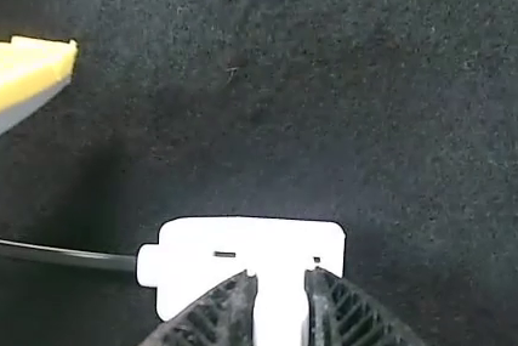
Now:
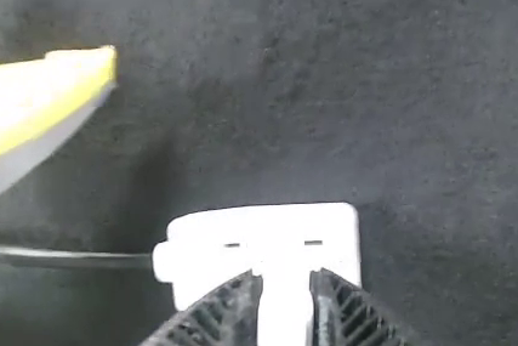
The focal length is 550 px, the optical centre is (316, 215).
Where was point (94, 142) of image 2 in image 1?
[41, 128]
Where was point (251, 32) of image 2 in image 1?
[224, 48]
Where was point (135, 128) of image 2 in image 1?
[88, 121]
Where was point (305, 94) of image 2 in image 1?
[267, 117]
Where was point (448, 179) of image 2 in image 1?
[391, 221]
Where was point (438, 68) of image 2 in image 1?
[397, 116]
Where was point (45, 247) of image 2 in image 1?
out of view
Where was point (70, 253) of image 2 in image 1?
out of view
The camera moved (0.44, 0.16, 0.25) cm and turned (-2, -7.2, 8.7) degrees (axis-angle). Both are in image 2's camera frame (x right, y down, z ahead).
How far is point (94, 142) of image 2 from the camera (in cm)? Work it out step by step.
In image 1: (41, 128)
Lens distortion: small
Without the rotation = (41, 128) rotated by (2, 7.2, -8.7) degrees = (111, 149)
Disparity in x = 111 - 94 = 17 px
Pixels from centre = 111 - 316 = -205 px
Depth = (focal length * move right - pixels from centre * move ahead) / disparity = (550 * 0.44 - (-205) * 0.25) / 17 = (242 - (-51.25)) / 17 = 293.25 / 17 = 17.2 cm
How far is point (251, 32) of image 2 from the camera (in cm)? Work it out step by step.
In image 1: (224, 48)
Lens distortion: small
Without the rotation = (224, 48) rotated by (2, 7.2, -8.7) degrees = (268, 40)
Disparity in x = 268 - 251 = 17 px
Pixels from centre = 268 - 316 = -48 px
Depth = (focal length * move right - pixels from centre * move ahead) / disparity = (550 * 0.44 - (-48) * 0.25) / 17 = (242 - (-12)) / 17 = 254 / 17 = 14.9 cm
